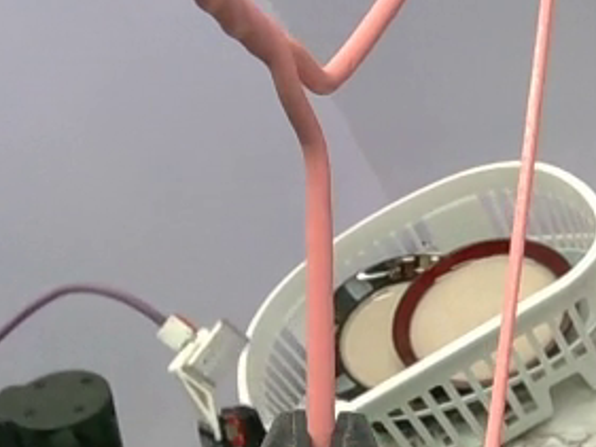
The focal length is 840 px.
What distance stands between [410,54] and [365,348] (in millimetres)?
369

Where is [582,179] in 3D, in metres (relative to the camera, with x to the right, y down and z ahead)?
(0.340, -0.053, 0.987)

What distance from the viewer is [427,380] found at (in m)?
0.732

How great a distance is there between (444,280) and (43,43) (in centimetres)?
49.8

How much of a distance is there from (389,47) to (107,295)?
451mm

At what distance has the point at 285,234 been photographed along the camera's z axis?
1.115 meters

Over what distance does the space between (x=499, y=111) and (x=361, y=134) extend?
24.2 centimetres

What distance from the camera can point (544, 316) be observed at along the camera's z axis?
72.4 cm

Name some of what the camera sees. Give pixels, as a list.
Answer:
- bare pink hanger (312, 276)

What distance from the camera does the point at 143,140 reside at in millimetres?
989

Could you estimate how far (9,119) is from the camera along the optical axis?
89.3cm

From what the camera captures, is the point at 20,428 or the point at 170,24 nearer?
the point at 20,428

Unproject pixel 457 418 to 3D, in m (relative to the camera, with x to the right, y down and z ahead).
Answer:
(0.159, 0.195, 0.811)

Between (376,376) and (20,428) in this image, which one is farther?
(376,376)

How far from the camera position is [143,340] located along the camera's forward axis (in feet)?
3.183

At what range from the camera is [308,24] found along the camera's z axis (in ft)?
3.642

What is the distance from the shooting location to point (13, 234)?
34.89 inches

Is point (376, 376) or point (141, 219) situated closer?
point (376, 376)
